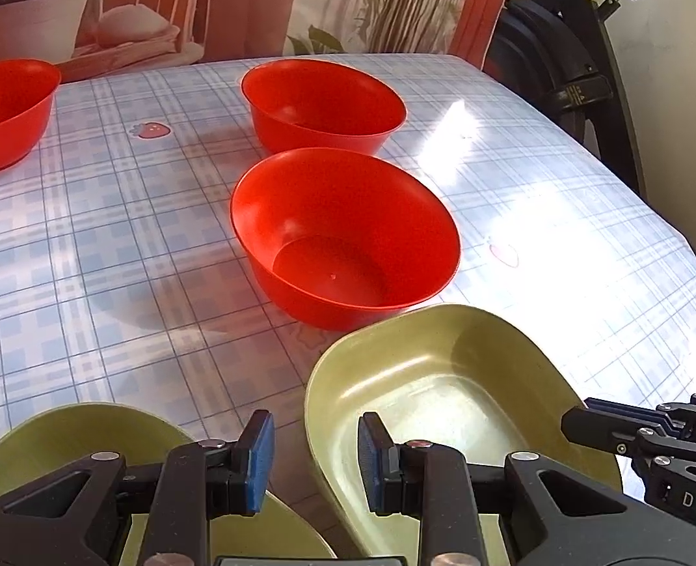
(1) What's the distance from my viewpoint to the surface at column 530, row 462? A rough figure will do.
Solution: Roughly 9 centimeters
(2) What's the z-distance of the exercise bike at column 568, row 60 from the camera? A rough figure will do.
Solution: Roughly 74 centimeters
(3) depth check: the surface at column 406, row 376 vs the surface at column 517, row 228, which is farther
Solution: The surface at column 517, row 228
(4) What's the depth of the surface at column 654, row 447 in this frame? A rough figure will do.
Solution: Roughly 17 centimeters
